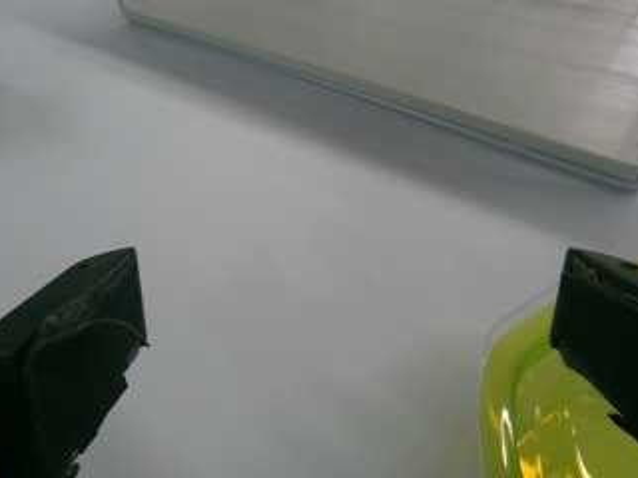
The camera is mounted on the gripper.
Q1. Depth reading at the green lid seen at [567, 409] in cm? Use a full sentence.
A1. The distance from the camera to the green lid seen at [567, 409] comes out to 16.0 centimetres.

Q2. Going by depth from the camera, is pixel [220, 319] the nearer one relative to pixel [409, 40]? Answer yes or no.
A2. yes

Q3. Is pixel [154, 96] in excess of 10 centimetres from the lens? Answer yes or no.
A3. yes

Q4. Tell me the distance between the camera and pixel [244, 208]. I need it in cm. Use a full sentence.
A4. The distance between the lens and pixel [244, 208] is 23.4 centimetres.

